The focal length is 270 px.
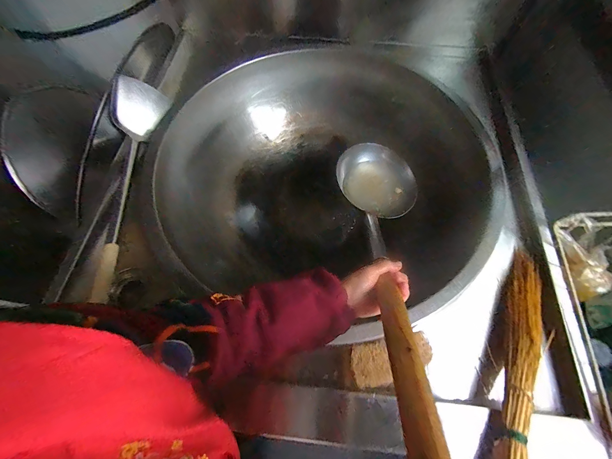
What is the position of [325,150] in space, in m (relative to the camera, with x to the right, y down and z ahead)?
(0.072, -0.287, 0.964)

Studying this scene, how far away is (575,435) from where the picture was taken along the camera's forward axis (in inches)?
17.97

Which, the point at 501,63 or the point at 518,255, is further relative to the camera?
the point at 501,63

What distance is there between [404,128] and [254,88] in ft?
1.674

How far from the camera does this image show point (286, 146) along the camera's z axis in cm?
96.2

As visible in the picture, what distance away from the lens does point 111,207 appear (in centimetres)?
61.5

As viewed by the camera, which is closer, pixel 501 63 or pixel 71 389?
pixel 71 389

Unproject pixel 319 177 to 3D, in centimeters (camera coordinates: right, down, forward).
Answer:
(4.8, -18.8, 95.8)

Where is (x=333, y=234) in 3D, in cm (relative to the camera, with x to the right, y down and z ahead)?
(9.1, 1.6, 89.3)

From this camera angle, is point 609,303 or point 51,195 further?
point 51,195

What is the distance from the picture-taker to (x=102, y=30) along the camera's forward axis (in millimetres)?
1040

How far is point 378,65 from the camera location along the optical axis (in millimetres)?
855

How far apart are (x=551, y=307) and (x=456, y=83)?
2.516ft

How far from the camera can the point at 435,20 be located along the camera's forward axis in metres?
0.849

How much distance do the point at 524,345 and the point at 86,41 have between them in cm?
175.3

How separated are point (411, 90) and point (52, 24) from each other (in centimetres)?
134.1

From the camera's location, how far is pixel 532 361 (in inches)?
18.70

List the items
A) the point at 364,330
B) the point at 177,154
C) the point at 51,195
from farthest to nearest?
the point at 51,195 → the point at 177,154 → the point at 364,330

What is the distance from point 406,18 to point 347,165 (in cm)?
56.7

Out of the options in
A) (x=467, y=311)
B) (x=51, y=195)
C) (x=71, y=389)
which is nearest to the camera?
(x=71, y=389)

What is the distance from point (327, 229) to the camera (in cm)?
90.1

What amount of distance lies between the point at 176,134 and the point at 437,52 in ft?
2.924

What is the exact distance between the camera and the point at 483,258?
548mm
